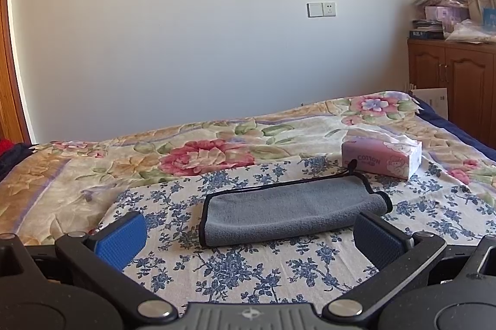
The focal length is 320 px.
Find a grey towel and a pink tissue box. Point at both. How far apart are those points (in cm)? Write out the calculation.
Grey towel: at (315, 206), depth ≈ 53.4 cm
Pink tissue box: at (399, 159), depth ≈ 58.9 cm
Gap across the image ≈ 19.8 cm
Depth gap = 58.9 − 53.4 = 5.5 cm
Distance = √(gap across the image² + depth gap²) = √(19.8² + 5.5²) = 20.5 cm
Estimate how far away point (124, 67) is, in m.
1.793
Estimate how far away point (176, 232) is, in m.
0.519
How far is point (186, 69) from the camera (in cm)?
184.4
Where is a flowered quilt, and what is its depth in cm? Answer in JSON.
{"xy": [65, 188], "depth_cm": 74.4}
